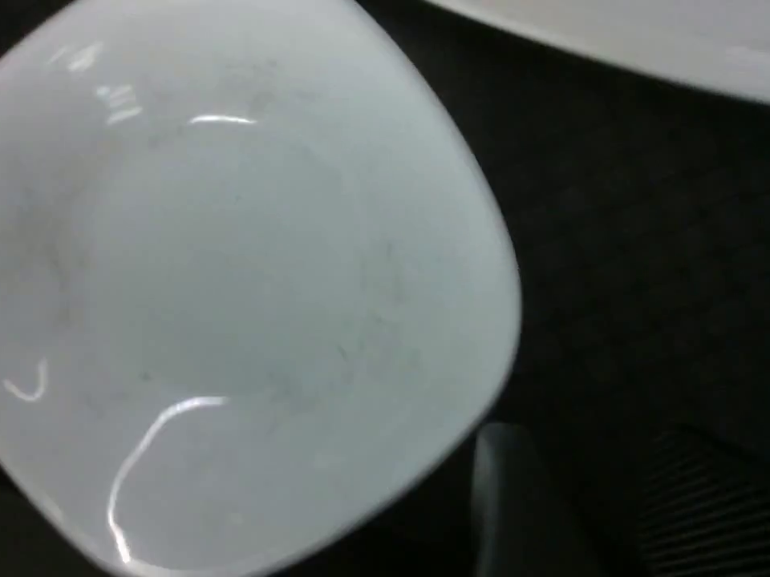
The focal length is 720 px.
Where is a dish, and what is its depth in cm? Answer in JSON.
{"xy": [203, 259], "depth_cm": 19.0}
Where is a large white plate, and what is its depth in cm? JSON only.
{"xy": [741, 49], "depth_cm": 17.9}
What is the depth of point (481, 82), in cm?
18.5
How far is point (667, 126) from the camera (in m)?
0.18
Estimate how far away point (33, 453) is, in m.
0.17
